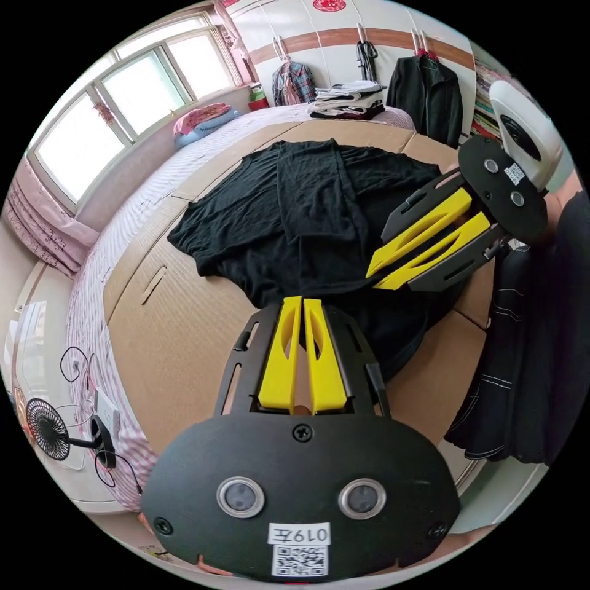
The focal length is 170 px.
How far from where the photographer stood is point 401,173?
10.77 inches

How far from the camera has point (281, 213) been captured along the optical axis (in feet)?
0.951

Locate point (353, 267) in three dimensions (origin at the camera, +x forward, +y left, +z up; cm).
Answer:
(22.5, -7.7, 4.1)

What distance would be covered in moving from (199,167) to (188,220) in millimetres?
627

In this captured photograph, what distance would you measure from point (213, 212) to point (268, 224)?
0.197 m

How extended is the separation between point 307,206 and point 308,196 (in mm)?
29

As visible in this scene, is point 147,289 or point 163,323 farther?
point 147,289

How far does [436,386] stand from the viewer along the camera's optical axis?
157 millimetres

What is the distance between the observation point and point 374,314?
196 millimetres

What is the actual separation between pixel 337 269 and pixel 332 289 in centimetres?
3.1

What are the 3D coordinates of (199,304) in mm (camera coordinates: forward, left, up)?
(278, 173, -11)

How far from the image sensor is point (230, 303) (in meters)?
0.262

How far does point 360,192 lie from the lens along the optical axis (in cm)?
27.3

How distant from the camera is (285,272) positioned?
0.804ft

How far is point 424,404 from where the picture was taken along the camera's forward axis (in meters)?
0.152

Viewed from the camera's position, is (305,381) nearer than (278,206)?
Yes

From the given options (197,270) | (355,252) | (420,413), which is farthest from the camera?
(197,270)

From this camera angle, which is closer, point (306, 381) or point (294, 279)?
point (306, 381)

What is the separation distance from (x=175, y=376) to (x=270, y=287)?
22.8cm

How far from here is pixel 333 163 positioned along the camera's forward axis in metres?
0.333

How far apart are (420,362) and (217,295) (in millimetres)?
315

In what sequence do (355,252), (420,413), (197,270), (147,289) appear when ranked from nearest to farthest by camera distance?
(420,413)
(355,252)
(197,270)
(147,289)

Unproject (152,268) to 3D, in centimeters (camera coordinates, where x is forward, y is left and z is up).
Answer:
(37.5, 40.2, 8.1)
